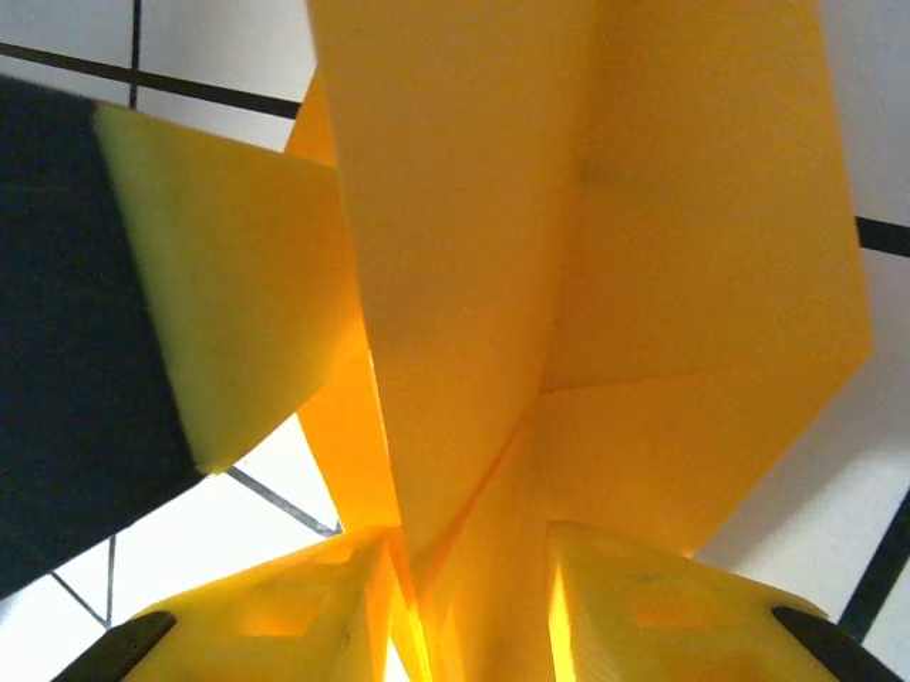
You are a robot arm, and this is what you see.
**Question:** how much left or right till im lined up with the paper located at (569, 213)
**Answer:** From here, 1.8 cm to the right.

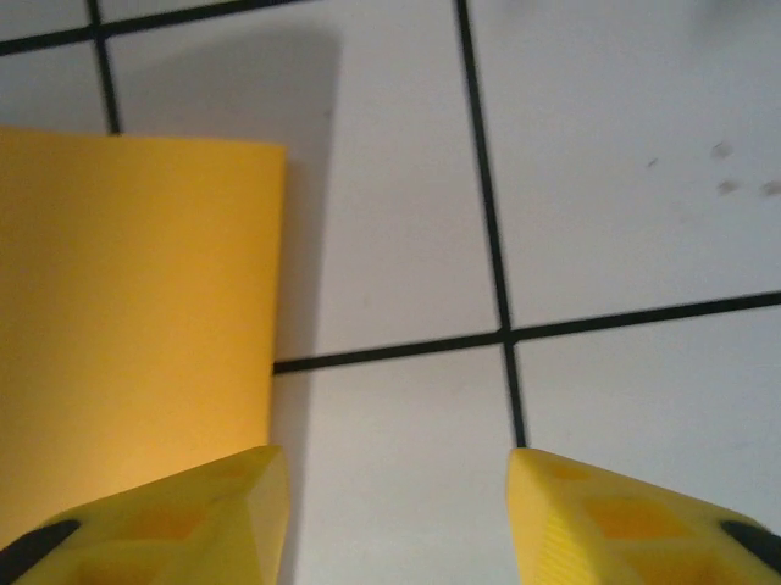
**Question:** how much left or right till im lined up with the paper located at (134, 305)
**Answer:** From here, 7.4 cm to the left.

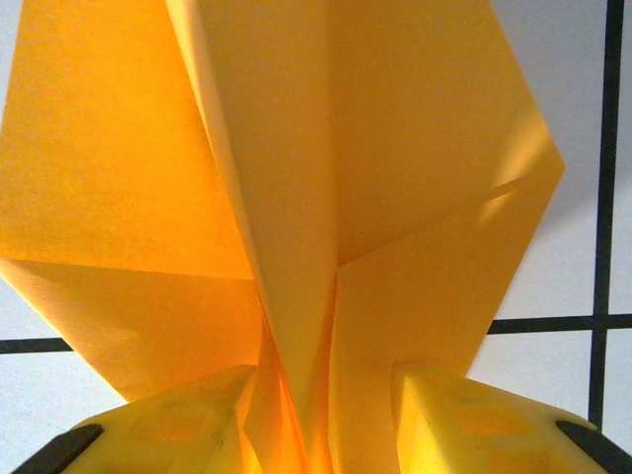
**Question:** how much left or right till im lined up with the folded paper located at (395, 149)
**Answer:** From here, 1.7 cm to the right.

